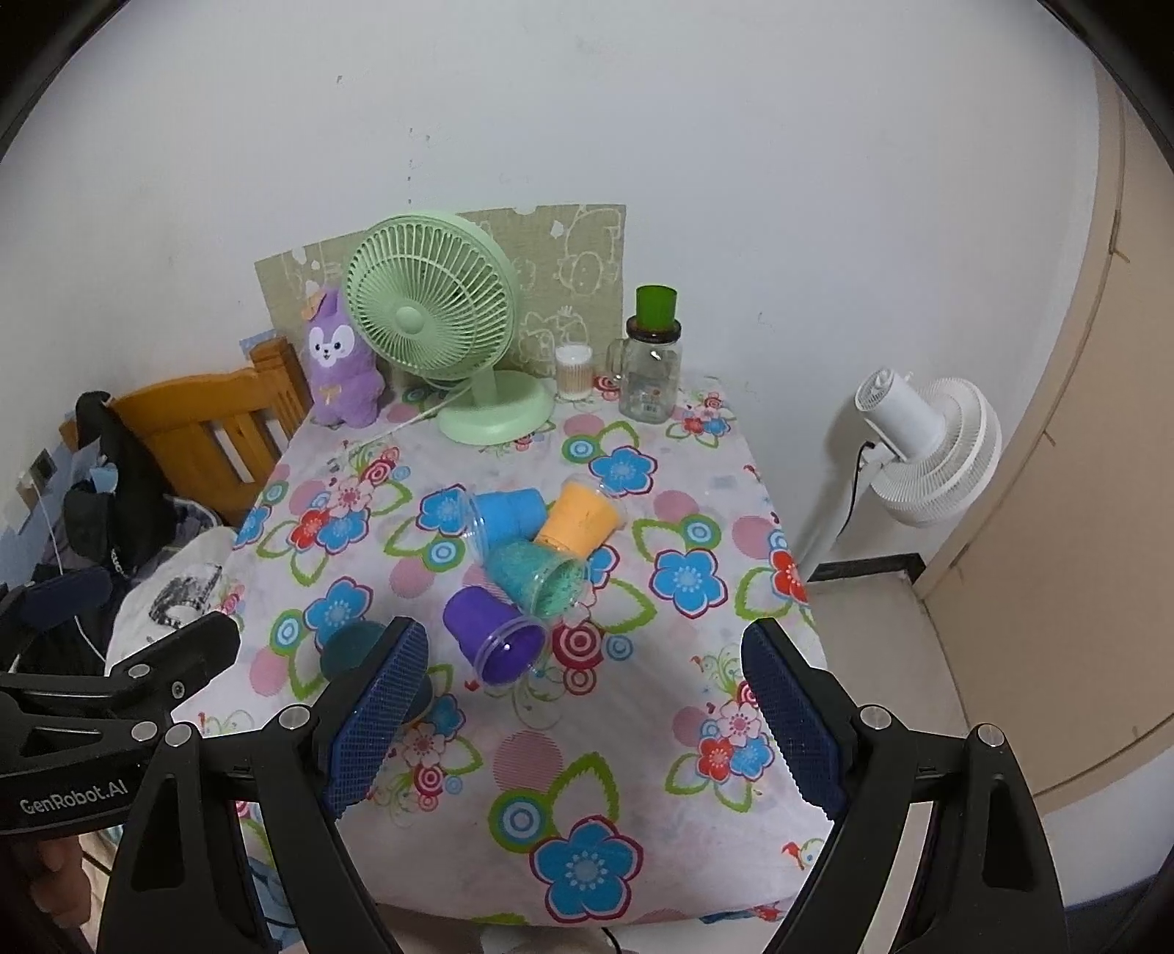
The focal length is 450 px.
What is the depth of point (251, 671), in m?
0.369
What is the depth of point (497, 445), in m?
0.609
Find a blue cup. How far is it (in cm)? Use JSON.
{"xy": [499, 518], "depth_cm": 43.9}
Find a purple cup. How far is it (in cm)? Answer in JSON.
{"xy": [478, 610], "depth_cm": 36.4}
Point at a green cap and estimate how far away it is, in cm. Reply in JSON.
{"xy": [654, 299], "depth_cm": 51.8}
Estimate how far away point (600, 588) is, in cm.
45.0
